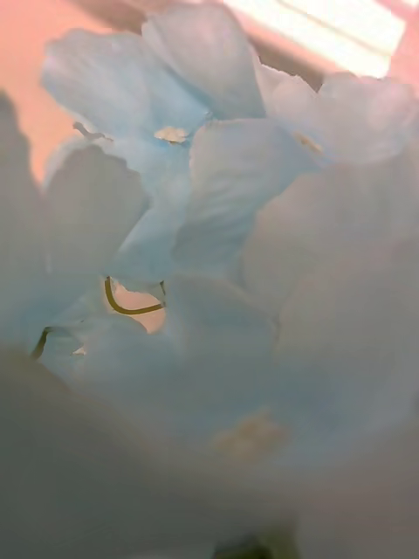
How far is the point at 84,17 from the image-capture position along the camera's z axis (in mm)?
147

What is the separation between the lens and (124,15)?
0.144 m

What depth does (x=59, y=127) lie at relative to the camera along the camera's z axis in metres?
0.163

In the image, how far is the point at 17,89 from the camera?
165 millimetres

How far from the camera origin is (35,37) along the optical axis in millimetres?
155

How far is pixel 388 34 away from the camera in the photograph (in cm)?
12.5

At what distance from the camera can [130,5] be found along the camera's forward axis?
0.142 metres

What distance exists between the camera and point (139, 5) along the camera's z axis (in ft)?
0.465
